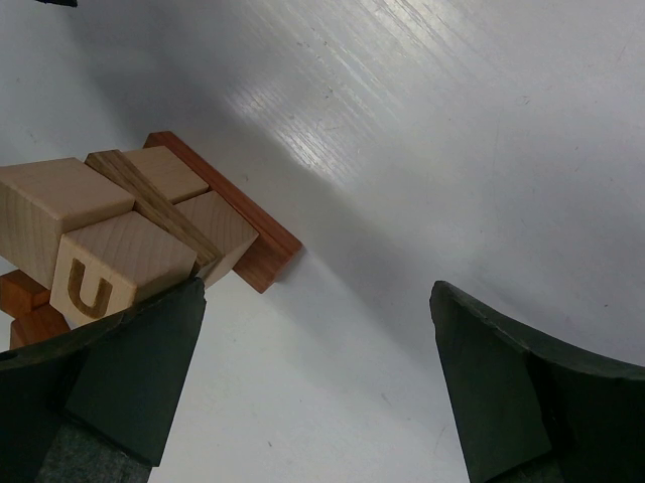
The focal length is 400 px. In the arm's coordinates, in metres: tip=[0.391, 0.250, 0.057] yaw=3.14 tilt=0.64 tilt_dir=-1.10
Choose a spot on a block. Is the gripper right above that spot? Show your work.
Block: pixel (50, 198)
Where the gripper would land: (349, 251)
Gap right in the image ≈ -0.071 m
Gap up in the image ≈ 0.038 m
Image right, in the arm's axes = (cos(yaw), sin(yaw)) = (cos(3.14), sin(3.14)) = (-1.000, 0.002)
Image up, in the arm's axes = (-sin(yaw), cos(yaw)) = (-0.002, -1.000)
Move = gap right × image right + gap up × image up = -0.071 × (-1.000, 0.002) + 0.038 × (-0.002, -1.000) = (0.071, -0.038) m
Target = tip + move = (0.391, 0.250) + (0.071, -0.038) = (0.462, 0.212) m
Length of the move = √(0.071² + (-0.038)²) = 0.081 m
Lined up (within 0.02 m)? 0.081 ≥ 0.02, so no
